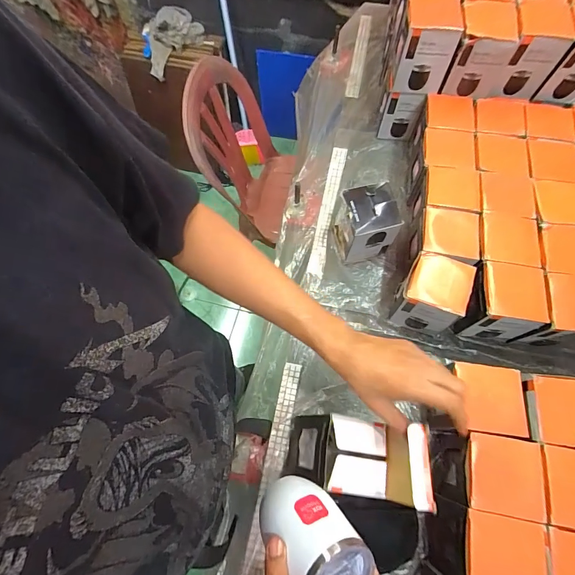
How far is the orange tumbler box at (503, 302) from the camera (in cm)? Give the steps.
Edges: (458, 336), (542, 270)
Real size ≈ 18.0 cm
Size in pixels = √((542 - 458)² + (336 - 270)²) = 107 px
Focal length ≈ 350 px
Distance = focal length · real size / size in pixels = 350 · 18.0 / 107 = 58.9 cm
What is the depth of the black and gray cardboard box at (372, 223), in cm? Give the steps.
Edges: (368, 185), (368, 259)
Real size ≈ 13.9 cm
Size in pixels = 259 - 185 = 74 px
Distance = focal length · real size / size in pixels = 350 · 13.9 / 74 = 65.7 cm
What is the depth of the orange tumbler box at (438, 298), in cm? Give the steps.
Edges: (444, 256), (422, 332)
Real size ≈ 13.4 cm
Size in pixels = √((444 - 422)² + (332 - 256)²) = 79 px
Distance = focal length · real size / size in pixels = 350 · 13.4 / 79 = 59.4 cm
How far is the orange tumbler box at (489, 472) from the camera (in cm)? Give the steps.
Edges: (431, 463), (545, 484)
Real size ≈ 16.4 cm
Size in pixels = √((545 - 431)² + (484 - 463)²) = 116 px
Distance = focal length · real size / size in pixels = 350 · 16.4 / 116 = 49.5 cm
